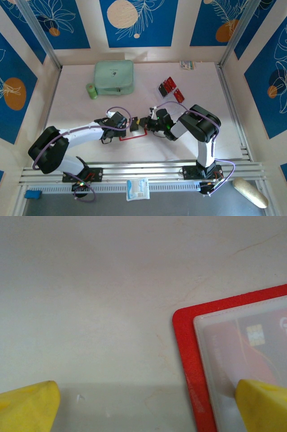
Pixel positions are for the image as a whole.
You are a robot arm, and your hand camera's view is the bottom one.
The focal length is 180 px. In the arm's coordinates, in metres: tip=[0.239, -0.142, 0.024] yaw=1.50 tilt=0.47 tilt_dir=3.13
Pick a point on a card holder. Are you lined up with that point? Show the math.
Card holder: pixel (186, 360)
Spot straight below the gripper: (147, 383)
Offset right in the picture ≈ 0.022 m
Offset up in the picture ≈ 0.014 m
Picture right, in the arm's axes = (cos(yaw), sin(yaw)) = (cos(1.50), sin(1.50)) = (0.071, 0.997)
Picture up, in the arm's axes = (-sin(yaw), cos(yaw)) = (-0.997, 0.071)
Move = offset right × picture right + offset up × picture up = 0.022 × (0.071, 0.997) + 0.014 × (-0.997, 0.071) = (-0.012, 0.023) m
New position = tip + move = (0.239, -0.142) + (-0.012, 0.023) = (0.227, -0.119) m
Length of the move = √((-0.012)² + 0.023²) = 0.026 m
Lined up (within 0.02 m)? 0.026 ≥ 0.02, so no
